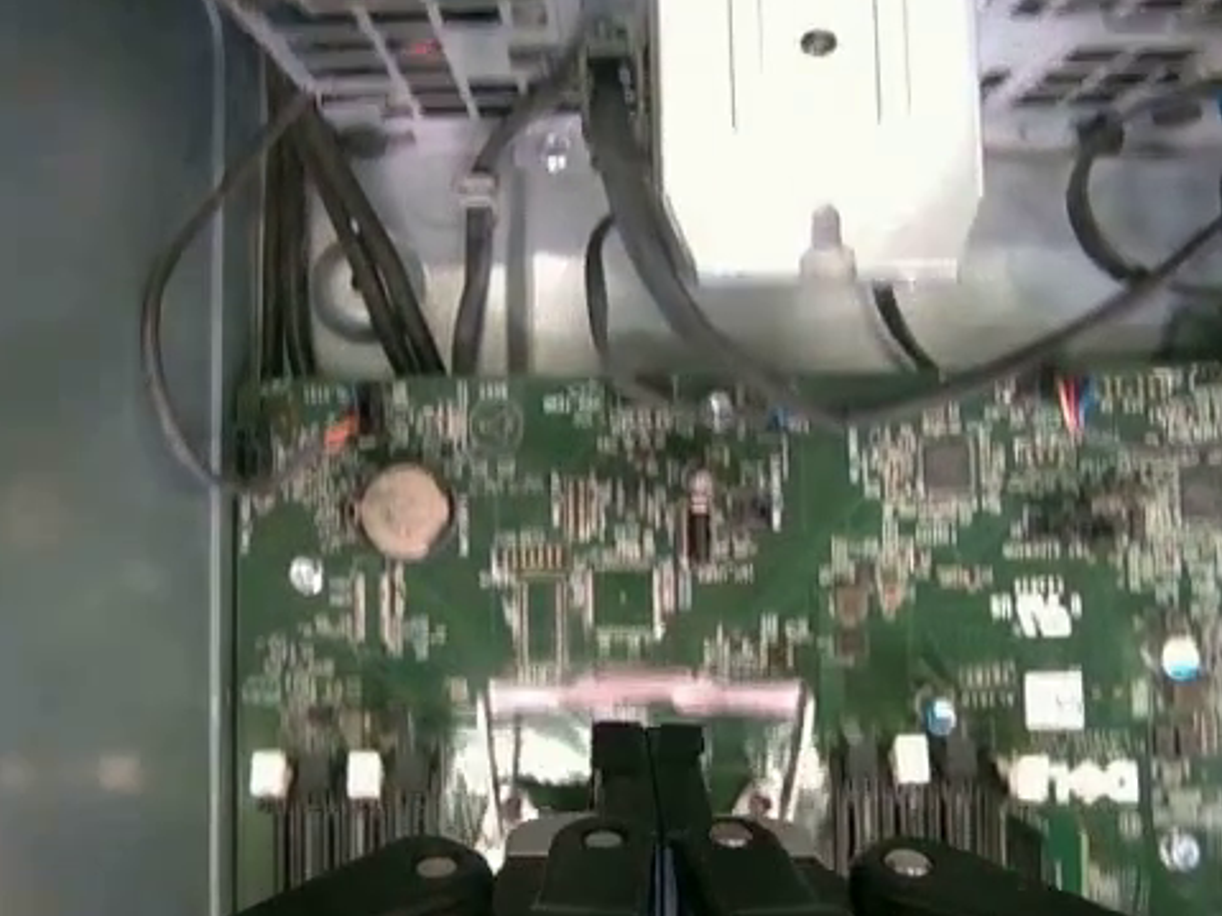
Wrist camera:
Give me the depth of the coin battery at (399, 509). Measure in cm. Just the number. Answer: 22.6
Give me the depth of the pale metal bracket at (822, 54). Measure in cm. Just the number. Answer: 15.2
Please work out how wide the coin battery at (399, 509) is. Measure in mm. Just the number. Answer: 21
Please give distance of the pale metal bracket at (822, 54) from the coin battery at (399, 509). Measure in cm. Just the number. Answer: 13.2
